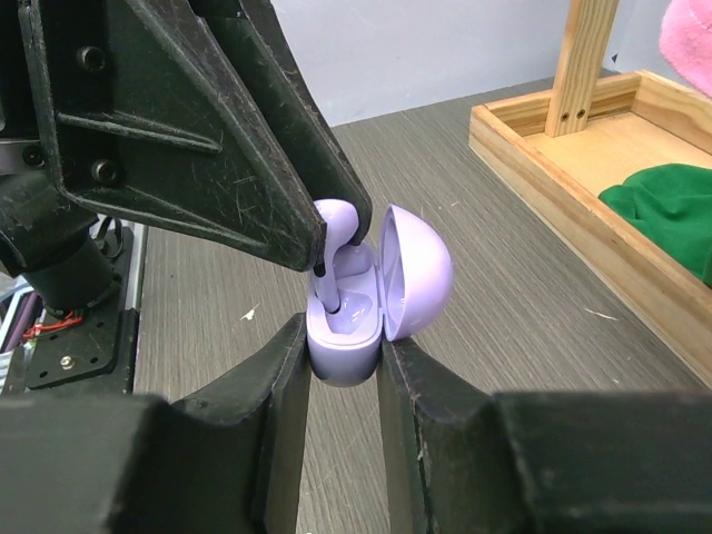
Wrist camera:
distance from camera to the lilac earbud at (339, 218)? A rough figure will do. 11 centimetres.
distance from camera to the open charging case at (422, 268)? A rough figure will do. 11 centimetres.
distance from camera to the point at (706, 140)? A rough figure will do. 48 centimetres.
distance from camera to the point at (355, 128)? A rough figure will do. 62 centimetres.
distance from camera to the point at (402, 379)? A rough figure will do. 9 centimetres.
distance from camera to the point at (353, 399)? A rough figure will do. 32 centimetres.
